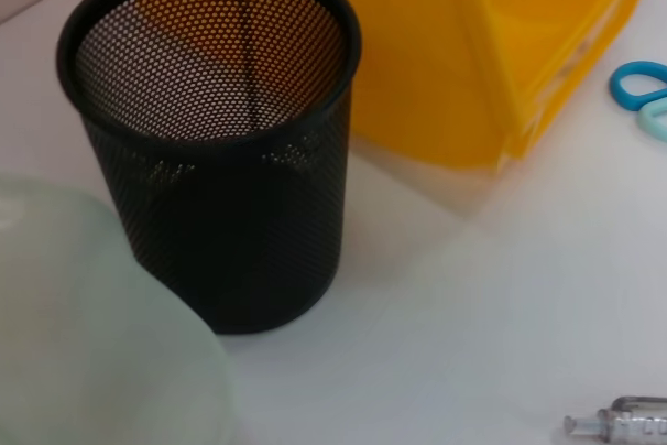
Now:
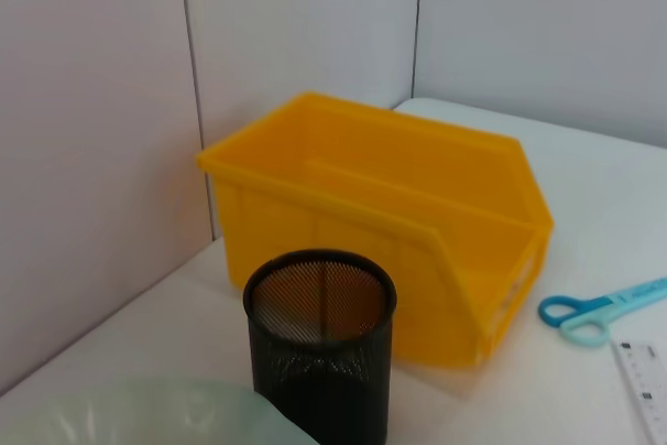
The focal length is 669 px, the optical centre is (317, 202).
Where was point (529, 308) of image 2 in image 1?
[598, 79]
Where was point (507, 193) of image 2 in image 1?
out of view
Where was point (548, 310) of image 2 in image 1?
[626, 83]
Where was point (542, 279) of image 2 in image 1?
[627, 33]
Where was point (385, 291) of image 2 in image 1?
[345, 36]
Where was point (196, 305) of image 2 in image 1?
hidden
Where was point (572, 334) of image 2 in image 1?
[657, 124]
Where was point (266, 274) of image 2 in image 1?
out of view
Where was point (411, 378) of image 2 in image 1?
[385, 176]
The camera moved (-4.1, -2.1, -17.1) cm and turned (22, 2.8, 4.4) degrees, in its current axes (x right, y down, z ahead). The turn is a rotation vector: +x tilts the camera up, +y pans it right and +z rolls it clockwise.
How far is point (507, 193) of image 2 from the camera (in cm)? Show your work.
Match in image 1: out of view, so can't triangulate
Depth by eye ≈ 47.9 cm
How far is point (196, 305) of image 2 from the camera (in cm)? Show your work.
Match in image 1: hidden, so can't triangulate
Depth by eye ≈ 50.5 cm
